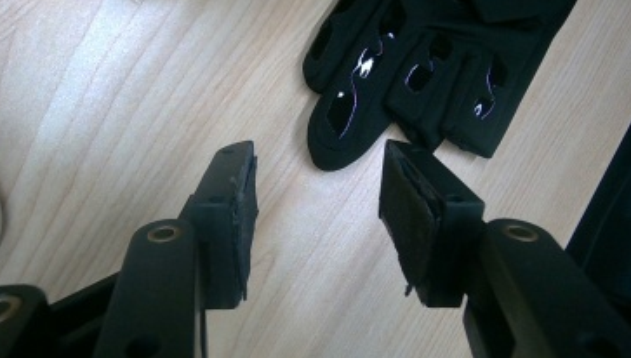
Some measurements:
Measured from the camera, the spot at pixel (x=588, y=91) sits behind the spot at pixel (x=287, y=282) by 46 millimetres.
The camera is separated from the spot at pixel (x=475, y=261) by 79 millimetres.
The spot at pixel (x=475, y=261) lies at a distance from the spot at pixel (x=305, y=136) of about 102 millimetres.
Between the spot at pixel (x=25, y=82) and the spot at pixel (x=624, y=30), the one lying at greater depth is the spot at pixel (x=624, y=30).
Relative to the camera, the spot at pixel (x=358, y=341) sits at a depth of 167 millimetres.
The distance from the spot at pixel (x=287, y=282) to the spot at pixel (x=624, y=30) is 227 millimetres.
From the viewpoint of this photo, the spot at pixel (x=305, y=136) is 166 millimetres away.
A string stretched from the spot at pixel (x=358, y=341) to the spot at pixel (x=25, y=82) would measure 174 millimetres.
